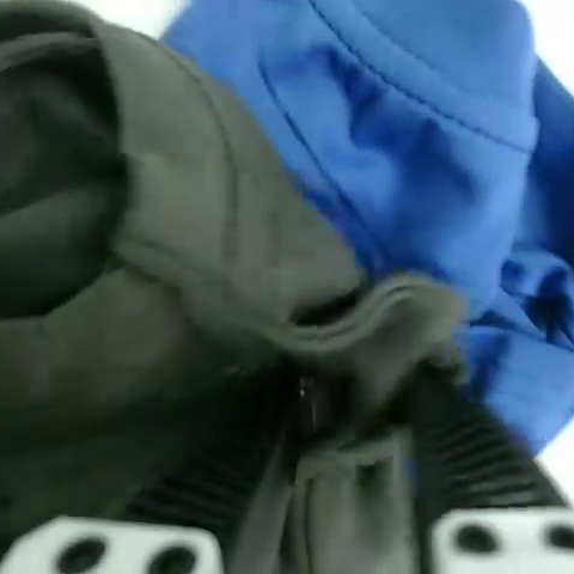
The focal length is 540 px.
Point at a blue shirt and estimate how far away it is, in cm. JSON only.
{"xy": [475, 179], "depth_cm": 12.4}
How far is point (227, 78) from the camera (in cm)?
12.4
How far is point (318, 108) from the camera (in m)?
0.127
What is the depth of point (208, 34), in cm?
12.3
